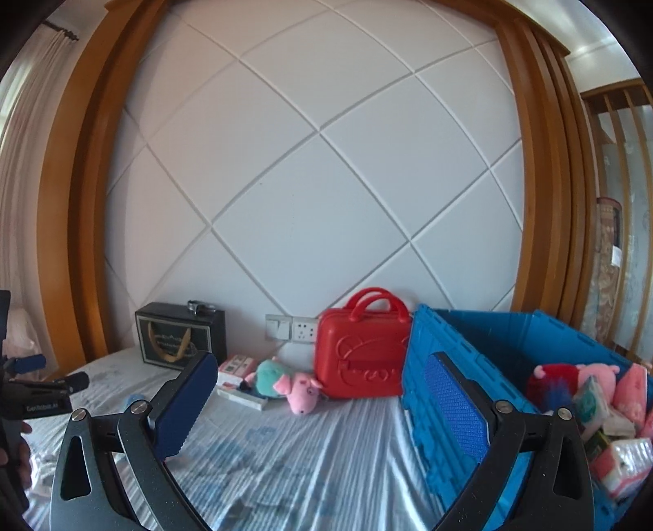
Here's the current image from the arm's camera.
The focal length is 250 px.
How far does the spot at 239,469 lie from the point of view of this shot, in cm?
Depth: 36.5cm.
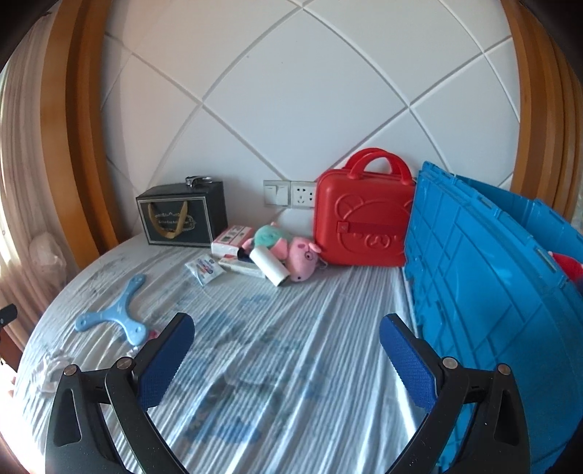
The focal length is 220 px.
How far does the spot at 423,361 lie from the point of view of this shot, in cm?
Depth: 6.7cm.
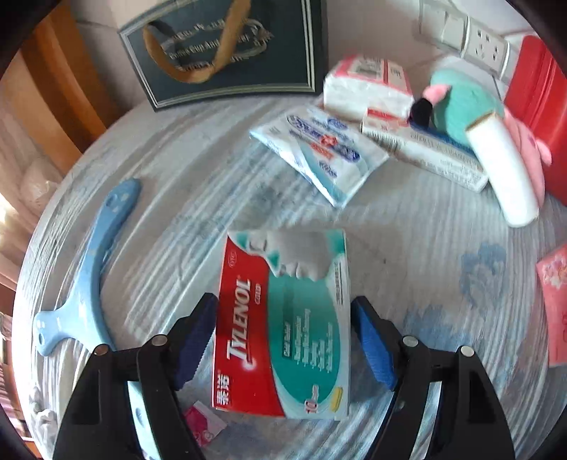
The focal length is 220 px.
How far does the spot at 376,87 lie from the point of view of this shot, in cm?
Depth: 15.0cm.
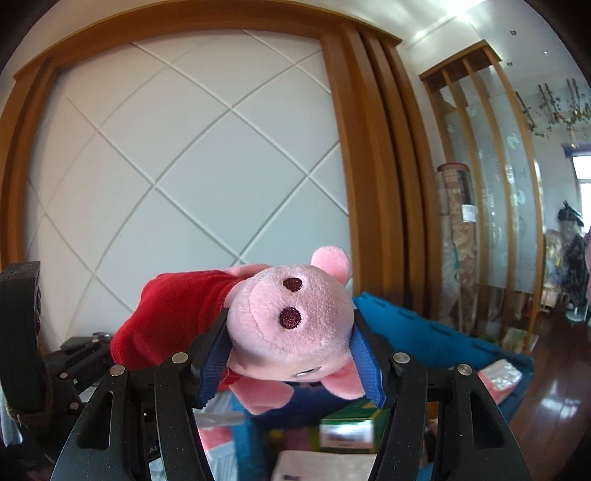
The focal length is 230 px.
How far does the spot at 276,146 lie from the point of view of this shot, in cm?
Depth: 82.7cm.
